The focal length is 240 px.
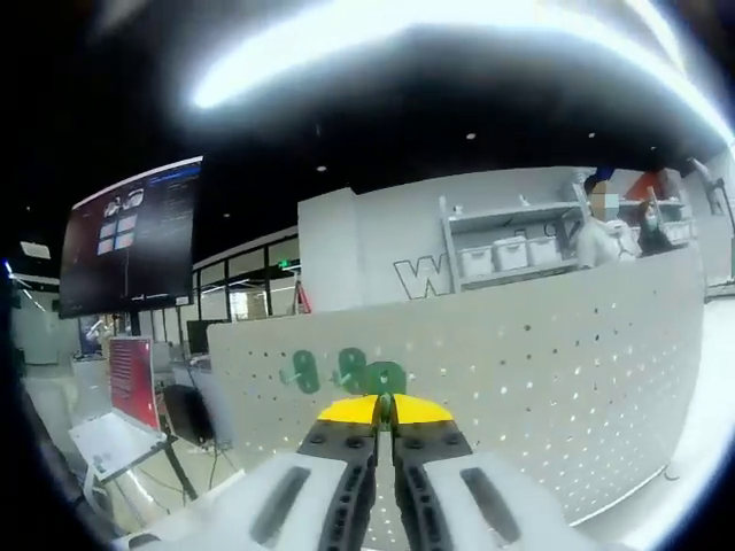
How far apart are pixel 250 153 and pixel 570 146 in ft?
12.494

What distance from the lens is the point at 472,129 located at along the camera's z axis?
206.0cm

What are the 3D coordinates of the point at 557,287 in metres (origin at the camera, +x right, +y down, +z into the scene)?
(0.151, 0.005, 0.169)

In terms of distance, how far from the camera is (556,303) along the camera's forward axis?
16.9 cm

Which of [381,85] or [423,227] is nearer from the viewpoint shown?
[381,85]

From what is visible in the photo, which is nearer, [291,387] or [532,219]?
[291,387]

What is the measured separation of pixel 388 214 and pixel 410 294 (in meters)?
1.002

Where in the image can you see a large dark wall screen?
[126,235]

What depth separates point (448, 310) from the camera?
7.54 inches

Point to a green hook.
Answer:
(385,377)

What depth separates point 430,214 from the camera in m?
2.735

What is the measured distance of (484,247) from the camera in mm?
1950

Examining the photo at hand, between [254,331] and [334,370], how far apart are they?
0.105 metres

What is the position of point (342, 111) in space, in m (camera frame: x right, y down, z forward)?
(-0.354, -1.534, 1.777)

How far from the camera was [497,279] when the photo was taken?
6.331 feet

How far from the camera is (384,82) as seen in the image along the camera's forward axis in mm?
1489

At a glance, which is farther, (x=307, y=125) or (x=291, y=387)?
(x=307, y=125)

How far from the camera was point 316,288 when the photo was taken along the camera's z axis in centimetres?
278.0

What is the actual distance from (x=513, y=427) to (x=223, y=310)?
4.926 meters
